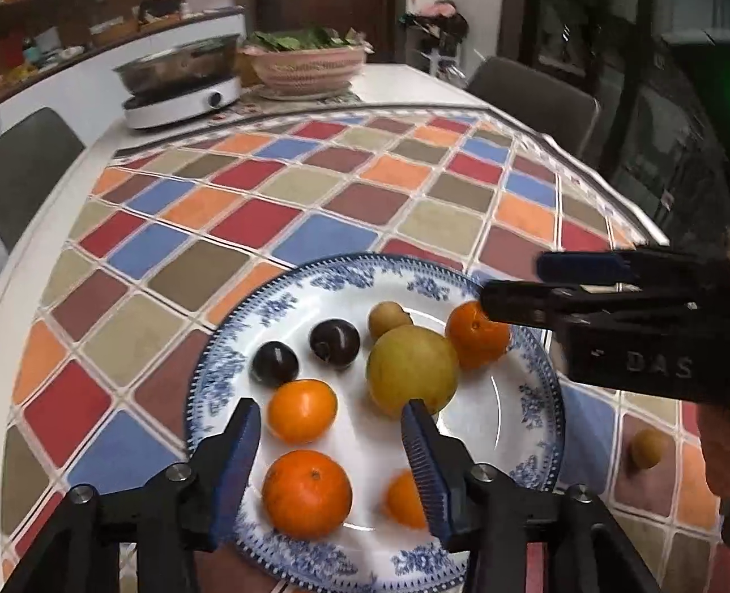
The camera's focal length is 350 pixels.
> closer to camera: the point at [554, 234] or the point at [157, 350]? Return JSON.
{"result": "point at [157, 350]"}
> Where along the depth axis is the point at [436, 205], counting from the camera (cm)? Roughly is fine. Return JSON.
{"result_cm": 33}
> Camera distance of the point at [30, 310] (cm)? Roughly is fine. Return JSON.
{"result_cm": 22}
